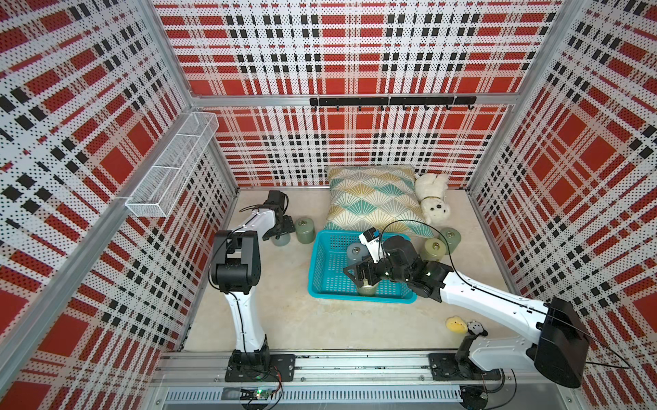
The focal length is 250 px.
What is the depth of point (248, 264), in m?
0.554
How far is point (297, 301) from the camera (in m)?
0.886
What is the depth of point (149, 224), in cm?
73.2
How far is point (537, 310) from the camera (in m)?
0.440
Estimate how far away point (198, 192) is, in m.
0.990
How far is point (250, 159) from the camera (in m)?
1.162
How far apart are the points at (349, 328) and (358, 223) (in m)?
0.362
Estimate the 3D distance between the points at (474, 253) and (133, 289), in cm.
114.8
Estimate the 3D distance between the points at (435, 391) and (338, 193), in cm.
71.4
